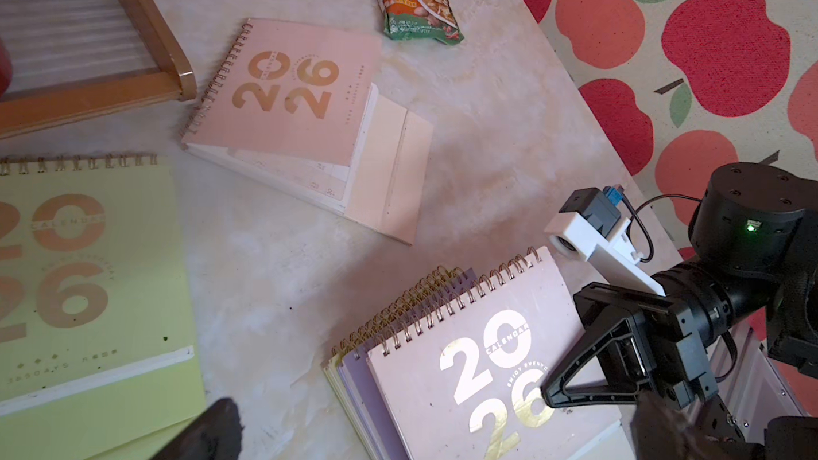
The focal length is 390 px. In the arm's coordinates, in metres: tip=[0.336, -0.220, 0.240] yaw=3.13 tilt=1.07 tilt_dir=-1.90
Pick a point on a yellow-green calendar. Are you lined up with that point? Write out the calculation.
Yellow-green calendar: pixel (44, 363)
Going straight down, the gripper lands at: (268, 422)
Error right in the picture ≈ -0.128 m
Error up in the picture ≈ 0.028 m
Picture right, in the arm's axes = (cos(yaw), sin(yaw)) = (cos(3.13), sin(3.13)) = (-1.000, 0.012)
Picture up, in the arm's axes = (-sin(yaw), cos(yaw)) = (-0.012, -1.000)
Move = error right · picture right + error up · picture up = -0.128 · (-1.000, 0.012) + 0.028 · (-0.012, -1.000) = (0.128, -0.030) m
Target = tip + move = (0.336, -0.220) + (0.128, -0.030) = (0.464, -0.250) m
Length of the move = √(0.128² + (-0.030)²) = 0.131 m
Lined up (within 0.02 m)? 0.131 ≥ 0.02, so no
